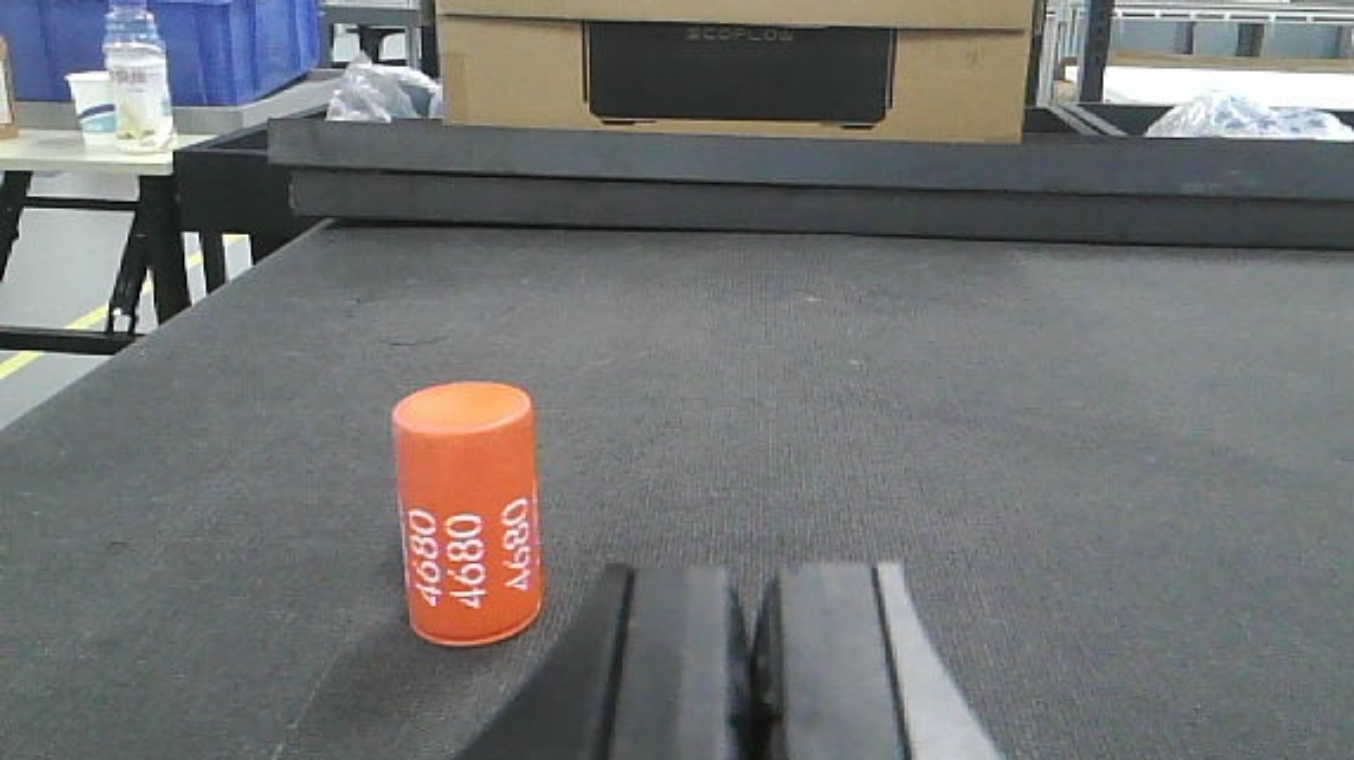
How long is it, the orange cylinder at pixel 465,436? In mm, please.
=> Estimated 88 mm.
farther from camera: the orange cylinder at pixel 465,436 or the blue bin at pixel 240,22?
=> The blue bin is more distant.
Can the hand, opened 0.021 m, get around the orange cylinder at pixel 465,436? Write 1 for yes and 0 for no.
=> 0
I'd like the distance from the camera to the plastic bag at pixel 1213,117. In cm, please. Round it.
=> It's roughly 167 cm from the lens.
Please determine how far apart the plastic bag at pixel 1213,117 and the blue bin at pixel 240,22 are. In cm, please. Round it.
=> About 133 cm, straight-line.
